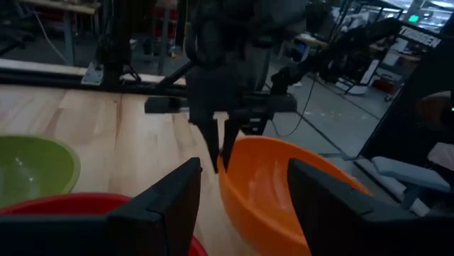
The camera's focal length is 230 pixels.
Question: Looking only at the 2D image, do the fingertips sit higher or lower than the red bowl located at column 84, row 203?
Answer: higher

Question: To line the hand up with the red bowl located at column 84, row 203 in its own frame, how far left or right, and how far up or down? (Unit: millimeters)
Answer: left by 171 mm, down by 107 mm

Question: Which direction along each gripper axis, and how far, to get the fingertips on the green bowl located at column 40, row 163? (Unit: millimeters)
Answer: left by 293 mm, down by 108 mm, forward by 205 mm

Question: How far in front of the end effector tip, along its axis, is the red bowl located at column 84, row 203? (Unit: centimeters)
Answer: 11.3 cm

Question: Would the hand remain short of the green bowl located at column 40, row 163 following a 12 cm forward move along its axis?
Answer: yes

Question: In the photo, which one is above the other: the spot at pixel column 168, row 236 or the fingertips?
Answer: the fingertips

